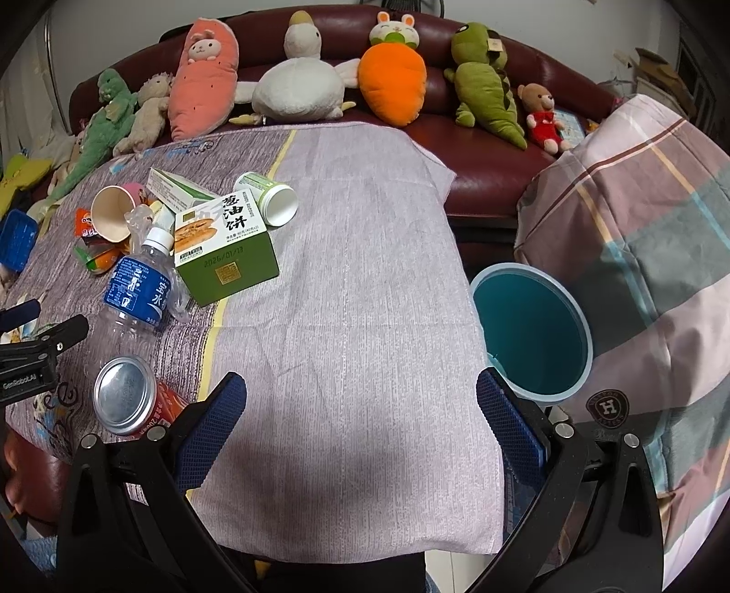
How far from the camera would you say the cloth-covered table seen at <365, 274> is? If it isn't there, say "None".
Approx. 29.8 cm
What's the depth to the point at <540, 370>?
Approx. 42.0 cm
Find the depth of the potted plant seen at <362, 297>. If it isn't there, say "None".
None
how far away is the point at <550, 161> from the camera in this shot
Approx. 68.8 cm
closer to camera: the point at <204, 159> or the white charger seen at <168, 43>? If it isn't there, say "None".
None
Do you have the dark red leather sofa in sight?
Yes
